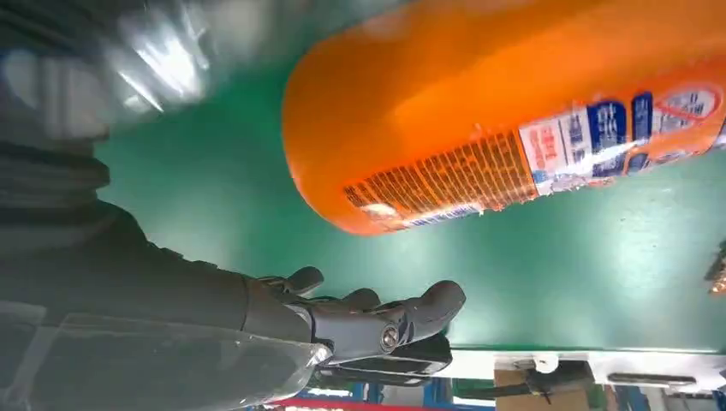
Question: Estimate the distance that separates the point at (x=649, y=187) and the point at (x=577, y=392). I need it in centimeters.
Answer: 92.2 centimeters

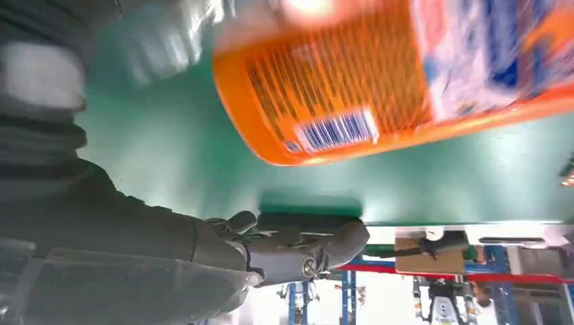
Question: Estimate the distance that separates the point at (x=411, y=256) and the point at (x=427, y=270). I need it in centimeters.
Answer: 6.8 centimeters

